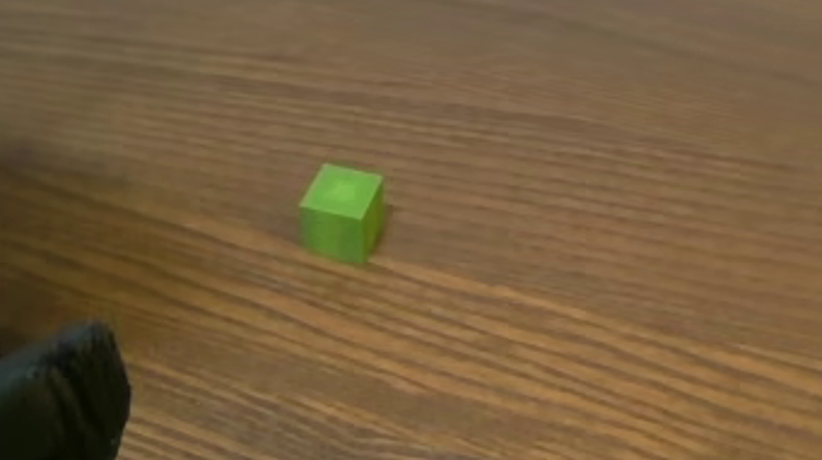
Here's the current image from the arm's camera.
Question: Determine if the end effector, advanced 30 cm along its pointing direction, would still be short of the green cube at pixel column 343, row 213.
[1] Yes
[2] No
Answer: [2] No

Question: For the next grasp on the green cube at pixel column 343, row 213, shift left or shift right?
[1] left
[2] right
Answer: [1] left

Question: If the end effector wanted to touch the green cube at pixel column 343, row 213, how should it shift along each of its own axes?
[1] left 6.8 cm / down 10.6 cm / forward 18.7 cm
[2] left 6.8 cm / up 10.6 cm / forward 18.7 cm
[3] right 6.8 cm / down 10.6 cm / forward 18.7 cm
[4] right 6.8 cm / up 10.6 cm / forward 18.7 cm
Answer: [1] left 6.8 cm / down 10.6 cm / forward 18.7 cm

